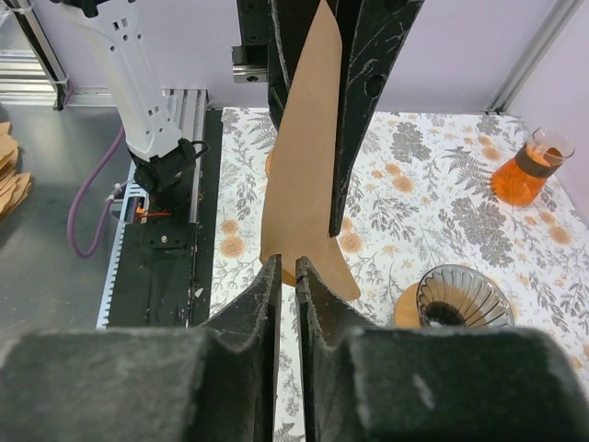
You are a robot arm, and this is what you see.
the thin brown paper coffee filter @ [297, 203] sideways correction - 0.004 metres right
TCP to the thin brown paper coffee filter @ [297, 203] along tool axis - 0.024 metres
